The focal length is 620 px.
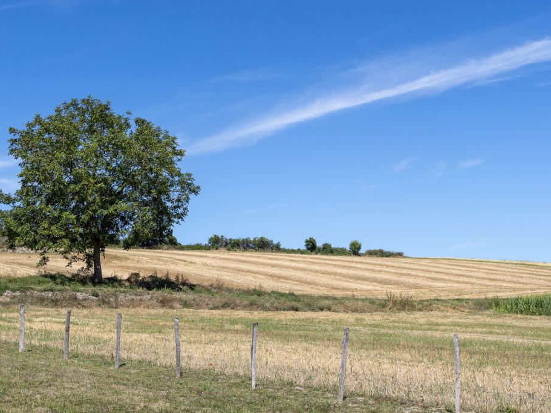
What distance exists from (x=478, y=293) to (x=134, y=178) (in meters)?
38.6

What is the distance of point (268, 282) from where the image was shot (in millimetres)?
66964

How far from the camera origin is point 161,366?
21.1m

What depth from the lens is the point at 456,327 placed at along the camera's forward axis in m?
39.8

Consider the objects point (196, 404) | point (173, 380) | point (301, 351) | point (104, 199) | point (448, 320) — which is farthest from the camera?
point (104, 199)

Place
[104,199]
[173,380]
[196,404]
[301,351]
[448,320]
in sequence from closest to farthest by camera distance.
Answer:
[196,404] → [173,380] → [301,351] → [448,320] → [104,199]

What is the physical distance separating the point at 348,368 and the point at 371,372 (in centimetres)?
118

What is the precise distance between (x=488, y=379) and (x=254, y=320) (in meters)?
23.3

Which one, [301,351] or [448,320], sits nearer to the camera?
[301,351]

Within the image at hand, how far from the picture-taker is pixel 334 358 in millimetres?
22011

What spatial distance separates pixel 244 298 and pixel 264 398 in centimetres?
3716

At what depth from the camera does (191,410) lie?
15260 millimetres

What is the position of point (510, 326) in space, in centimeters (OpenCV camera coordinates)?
(1579, 810, 4155)

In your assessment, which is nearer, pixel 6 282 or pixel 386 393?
pixel 386 393

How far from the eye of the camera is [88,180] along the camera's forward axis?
54.7 m

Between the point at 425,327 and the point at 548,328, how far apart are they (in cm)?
939

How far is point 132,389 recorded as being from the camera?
17611 mm

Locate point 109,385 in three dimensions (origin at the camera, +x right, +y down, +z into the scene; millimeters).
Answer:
(-4774, 5160, 18016)

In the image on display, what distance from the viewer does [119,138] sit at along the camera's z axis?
5782cm

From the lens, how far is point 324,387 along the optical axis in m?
17.6

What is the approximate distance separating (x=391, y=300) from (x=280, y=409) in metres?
40.3

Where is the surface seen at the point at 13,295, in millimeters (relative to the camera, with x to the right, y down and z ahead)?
(-19129, 6543, 45810)

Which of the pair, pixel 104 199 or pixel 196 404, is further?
pixel 104 199
